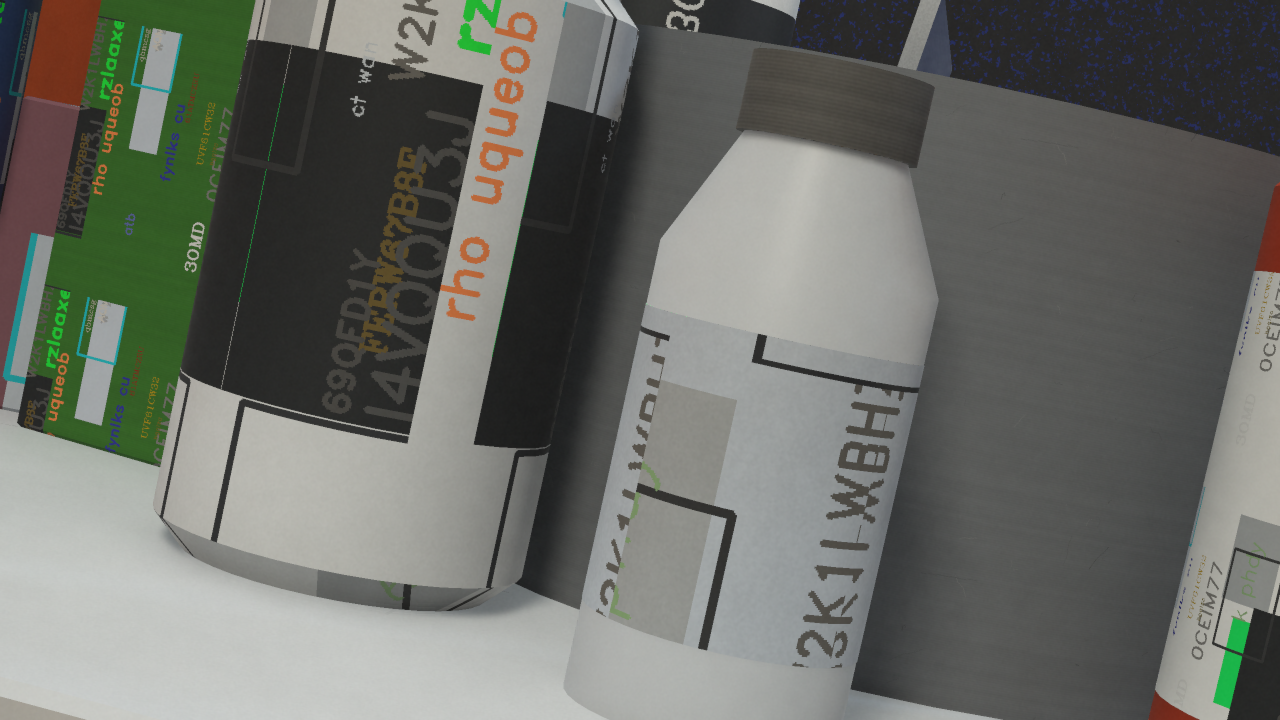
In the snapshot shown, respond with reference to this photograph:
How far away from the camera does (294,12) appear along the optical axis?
0.372 metres

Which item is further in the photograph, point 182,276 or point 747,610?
point 182,276

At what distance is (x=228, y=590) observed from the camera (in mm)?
365

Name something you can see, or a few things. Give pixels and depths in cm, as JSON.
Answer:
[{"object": "bottle", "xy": [766, 411], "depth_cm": 32.3}]

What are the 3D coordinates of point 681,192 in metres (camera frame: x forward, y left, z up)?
(0.407, -0.008, 0.032)

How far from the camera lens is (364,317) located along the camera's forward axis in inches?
14.42

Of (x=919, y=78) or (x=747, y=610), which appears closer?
(x=747, y=610)

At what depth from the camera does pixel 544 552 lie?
1.391ft

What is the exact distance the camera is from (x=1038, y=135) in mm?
387

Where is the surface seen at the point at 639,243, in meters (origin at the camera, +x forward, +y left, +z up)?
(0.413, 0.000, 0.023)

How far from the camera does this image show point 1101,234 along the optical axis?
1.282 feet

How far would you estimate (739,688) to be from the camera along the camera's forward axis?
1.069 ft

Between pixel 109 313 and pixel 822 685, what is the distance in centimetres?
22.1

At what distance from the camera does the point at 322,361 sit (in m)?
0.367

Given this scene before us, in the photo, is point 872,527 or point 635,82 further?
point 635,82

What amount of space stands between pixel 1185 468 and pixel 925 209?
0.073 m

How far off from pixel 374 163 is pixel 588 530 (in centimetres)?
9.2

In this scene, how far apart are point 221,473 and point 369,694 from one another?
2.92 inches
